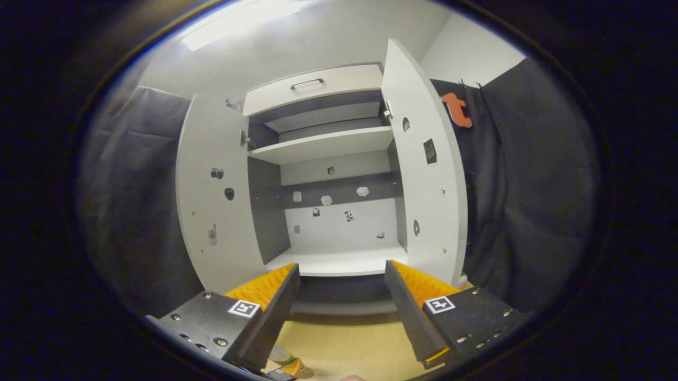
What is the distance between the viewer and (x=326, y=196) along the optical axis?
0.775m

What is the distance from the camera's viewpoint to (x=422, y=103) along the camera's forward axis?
0.689ft

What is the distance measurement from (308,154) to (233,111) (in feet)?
1.135

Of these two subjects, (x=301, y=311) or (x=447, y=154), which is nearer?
(x=447, y=154)

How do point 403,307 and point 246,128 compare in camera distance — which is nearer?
point 403,307

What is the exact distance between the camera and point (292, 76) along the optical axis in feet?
1.568

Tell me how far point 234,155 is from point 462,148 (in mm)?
1039

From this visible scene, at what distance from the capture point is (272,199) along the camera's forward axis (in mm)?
680

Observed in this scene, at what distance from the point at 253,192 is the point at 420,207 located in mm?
512

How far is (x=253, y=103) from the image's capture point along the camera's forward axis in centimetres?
48.7

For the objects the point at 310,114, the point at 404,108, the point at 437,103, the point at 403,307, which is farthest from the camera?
the point at 310,114

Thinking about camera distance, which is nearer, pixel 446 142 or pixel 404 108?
pixel 446 142

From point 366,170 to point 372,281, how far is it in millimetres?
591

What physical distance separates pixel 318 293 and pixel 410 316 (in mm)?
716

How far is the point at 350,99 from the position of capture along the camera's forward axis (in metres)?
0.495

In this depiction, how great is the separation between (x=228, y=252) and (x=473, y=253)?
1.175 m

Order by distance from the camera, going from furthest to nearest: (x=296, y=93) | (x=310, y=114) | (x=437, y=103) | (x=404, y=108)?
(x=310, y=114), (x=296, y=93), (x=404, y=108), (x=437, y=103)

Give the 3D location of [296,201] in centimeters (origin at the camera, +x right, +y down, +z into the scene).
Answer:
(-20.8, 4.0, 79.2)

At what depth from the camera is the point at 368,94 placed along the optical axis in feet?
1.520

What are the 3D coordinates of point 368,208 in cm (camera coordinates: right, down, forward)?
(13.1, 7.3, 75.2)

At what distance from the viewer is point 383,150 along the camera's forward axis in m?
0.676

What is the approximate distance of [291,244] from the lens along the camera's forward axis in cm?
80.4

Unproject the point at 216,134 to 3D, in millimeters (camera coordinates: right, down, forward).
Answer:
(-333, -185, 342)
